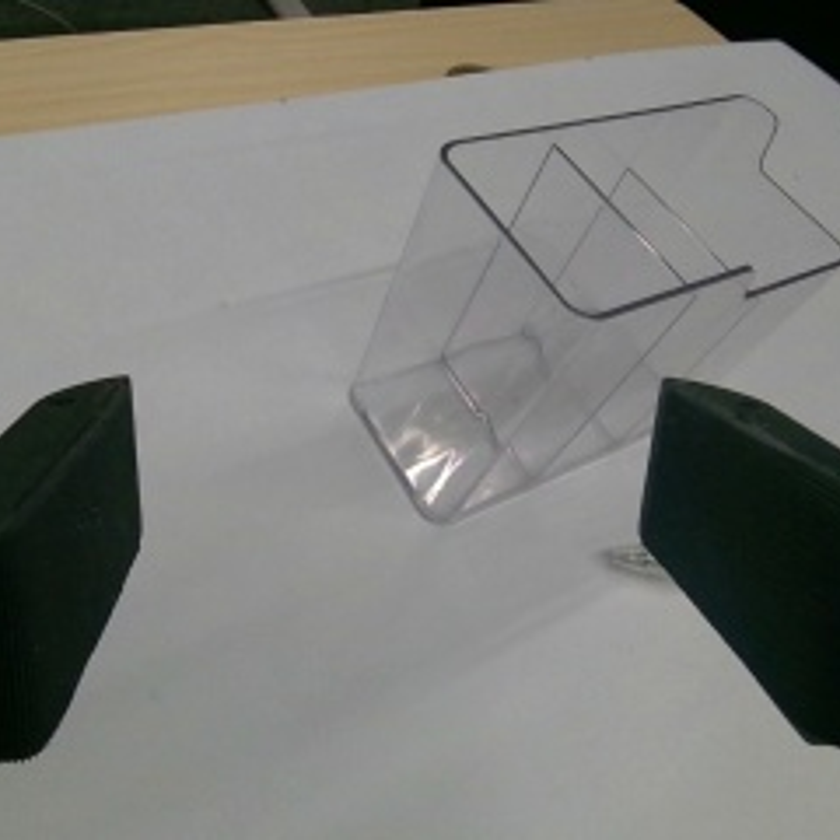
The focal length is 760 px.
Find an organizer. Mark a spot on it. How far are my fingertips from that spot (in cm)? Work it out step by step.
Where the fingertips would meet: pixel (411, 434), depth ~ 11.2 cm
Organizer: pixel (579, 330), depth ~ 16.9 cm
Forward = object depth - fingertip depth = 16.9 - 11.2 = 5.7 cm
Right of the fingertips ~ 4.3 cm
Down from the fingertips ~ -2.2 cm
Total distance = sqrt(forward**2 + right**2 + down**2) = sqrt(5.7**2 + 4.3**2 + (-2.2)**2) = 7.5 cm
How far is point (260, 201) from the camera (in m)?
0.31
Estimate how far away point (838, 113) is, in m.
0.49
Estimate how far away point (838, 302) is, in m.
0.37
